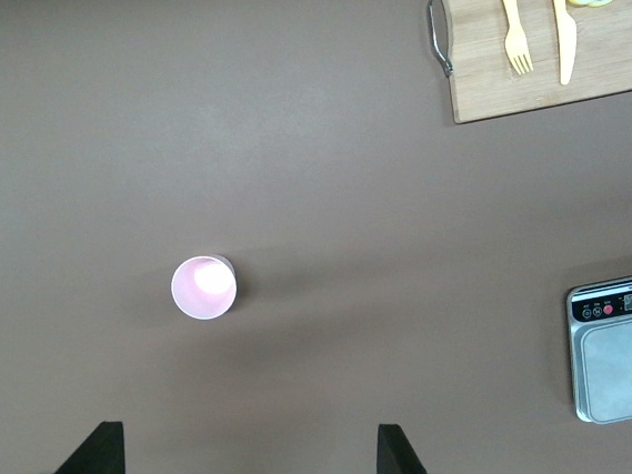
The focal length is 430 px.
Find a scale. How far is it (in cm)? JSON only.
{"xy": [601, 305], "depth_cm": 58.1}
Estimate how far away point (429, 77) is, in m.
0.546
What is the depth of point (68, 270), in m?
0.586
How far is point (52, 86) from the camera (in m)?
0.543
